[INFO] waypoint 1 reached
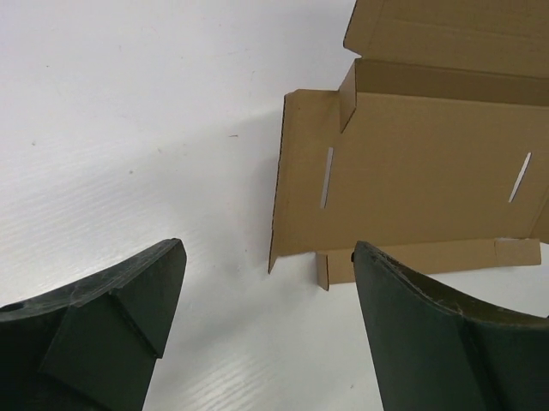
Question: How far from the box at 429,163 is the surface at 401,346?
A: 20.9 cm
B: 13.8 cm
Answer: A

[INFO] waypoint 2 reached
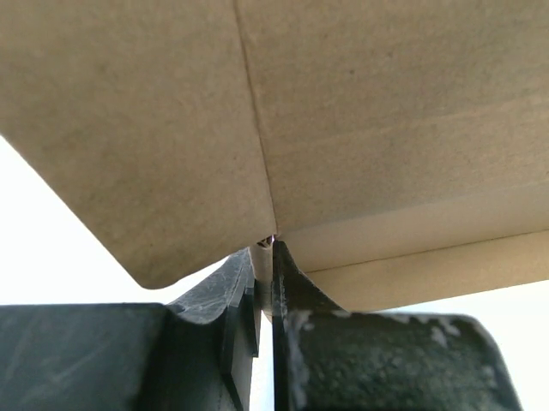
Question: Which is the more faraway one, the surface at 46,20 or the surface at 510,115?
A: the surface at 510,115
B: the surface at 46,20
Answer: A

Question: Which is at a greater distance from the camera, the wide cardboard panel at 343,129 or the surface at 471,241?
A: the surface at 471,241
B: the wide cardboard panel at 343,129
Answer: A

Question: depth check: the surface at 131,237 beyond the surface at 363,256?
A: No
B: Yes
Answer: A

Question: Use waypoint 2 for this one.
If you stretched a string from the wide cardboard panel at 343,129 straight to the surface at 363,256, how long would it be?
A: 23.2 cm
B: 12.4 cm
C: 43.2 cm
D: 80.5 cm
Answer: B

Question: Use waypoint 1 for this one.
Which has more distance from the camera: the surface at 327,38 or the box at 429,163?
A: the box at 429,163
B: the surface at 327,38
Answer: B

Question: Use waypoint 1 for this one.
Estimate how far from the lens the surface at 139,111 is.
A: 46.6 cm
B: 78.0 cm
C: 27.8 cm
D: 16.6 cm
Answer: C

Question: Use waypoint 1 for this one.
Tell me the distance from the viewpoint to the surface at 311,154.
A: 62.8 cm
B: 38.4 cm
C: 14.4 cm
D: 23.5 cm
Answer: D

